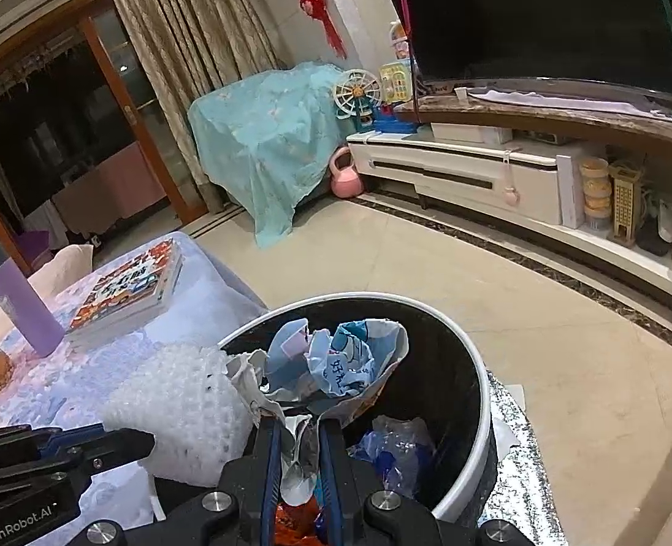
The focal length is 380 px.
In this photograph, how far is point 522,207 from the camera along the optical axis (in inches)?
41.59

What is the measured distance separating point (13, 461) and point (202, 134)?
2422 millimetres

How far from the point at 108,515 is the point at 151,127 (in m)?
2.882

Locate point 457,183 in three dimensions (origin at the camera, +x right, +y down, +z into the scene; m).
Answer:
(0.432, -0.325, 1.278)

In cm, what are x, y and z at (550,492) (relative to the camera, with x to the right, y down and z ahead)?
(27.2, 24.9, 34.9)

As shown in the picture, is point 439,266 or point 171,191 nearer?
point 439,266

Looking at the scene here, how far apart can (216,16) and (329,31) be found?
102.5 centimetres

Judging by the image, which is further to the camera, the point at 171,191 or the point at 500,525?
the point at 171,191

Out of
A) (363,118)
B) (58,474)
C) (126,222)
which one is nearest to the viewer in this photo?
(58,474)

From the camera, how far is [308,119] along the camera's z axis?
179.1cm

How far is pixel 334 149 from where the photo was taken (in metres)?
1.857

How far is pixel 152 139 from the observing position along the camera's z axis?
7.939ft

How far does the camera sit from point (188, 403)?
0.139 m

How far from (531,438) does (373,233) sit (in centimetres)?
120.4

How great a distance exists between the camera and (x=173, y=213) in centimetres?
320.3

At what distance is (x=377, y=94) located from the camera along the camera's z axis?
5.577 feet

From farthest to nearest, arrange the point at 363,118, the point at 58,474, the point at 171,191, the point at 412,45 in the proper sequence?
the point at 171,191
the point at 363,118
the point at 412,45
the point at 58,474

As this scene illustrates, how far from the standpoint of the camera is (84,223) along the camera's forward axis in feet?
10.742

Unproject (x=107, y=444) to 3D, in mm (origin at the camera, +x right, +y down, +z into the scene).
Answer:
(-105, 76, 137)

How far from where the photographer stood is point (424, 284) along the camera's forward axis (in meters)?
1.148

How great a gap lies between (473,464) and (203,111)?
2446 millimetres

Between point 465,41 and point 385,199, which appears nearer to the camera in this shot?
point 465,41

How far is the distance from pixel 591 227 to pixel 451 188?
545 millimetres
